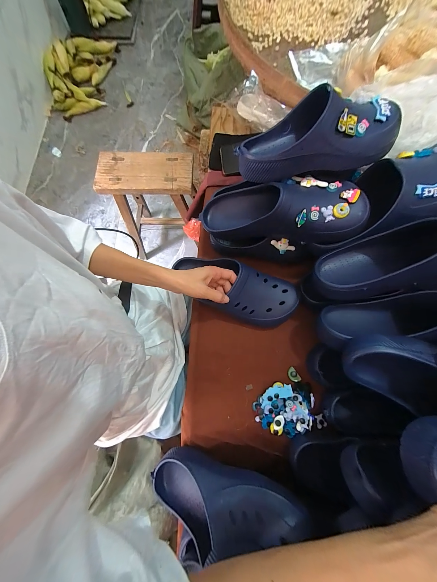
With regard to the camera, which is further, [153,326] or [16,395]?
[153,326]

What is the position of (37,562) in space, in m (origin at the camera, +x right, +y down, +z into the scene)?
(-0.147, 0.220, 0.164)

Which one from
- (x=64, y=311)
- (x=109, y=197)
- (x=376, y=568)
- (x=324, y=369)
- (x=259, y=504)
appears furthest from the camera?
(x=109, y=197)

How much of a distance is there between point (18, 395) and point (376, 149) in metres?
0.53

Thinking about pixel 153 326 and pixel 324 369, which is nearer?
pixel 324 369

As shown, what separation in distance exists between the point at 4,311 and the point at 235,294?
0.31 meters

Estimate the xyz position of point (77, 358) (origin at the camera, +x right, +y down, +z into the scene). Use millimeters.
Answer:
(-163, 78, 233)

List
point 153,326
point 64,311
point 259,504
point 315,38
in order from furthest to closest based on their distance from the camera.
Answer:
1. point 315,38
2. point 153,326
3. point 259,504
4. point 64,311

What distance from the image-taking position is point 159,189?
73.0cm

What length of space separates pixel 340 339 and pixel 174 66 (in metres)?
2.73

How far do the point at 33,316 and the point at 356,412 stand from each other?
0.54 meters

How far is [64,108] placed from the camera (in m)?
1.62

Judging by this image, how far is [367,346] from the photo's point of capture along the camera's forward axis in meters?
0.30

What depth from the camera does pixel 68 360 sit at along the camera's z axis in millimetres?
216

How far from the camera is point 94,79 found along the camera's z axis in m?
1.71

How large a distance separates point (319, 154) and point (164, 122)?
1.70 meters

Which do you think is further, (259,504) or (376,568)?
(259,504)

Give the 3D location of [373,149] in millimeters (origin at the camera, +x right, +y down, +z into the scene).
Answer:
(243, -222, 317)

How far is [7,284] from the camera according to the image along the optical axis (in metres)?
0.17

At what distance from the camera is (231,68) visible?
3.710ft

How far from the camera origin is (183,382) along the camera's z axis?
1.700ft

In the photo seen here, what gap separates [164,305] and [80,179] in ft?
4.75

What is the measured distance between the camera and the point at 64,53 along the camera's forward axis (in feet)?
5.60
